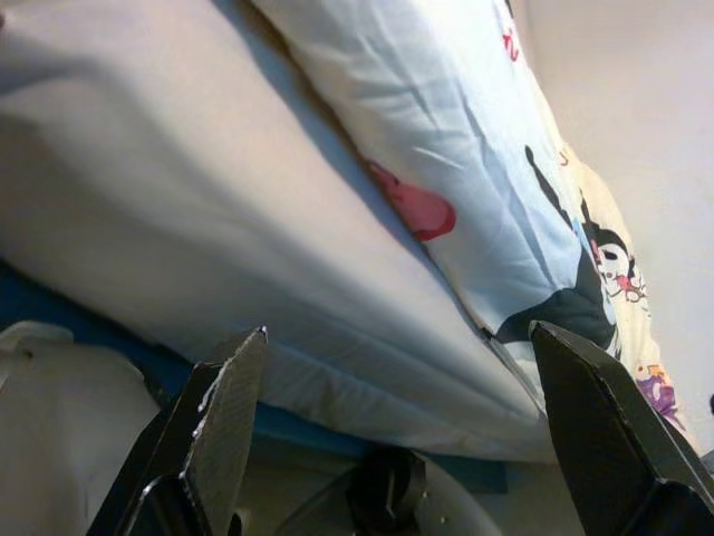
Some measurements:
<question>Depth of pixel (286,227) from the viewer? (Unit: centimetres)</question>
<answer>24.4</answer>
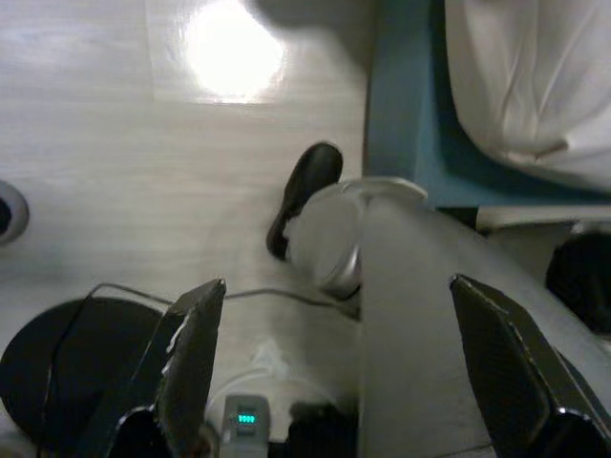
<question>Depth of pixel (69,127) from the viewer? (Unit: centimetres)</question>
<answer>55.9</answer>
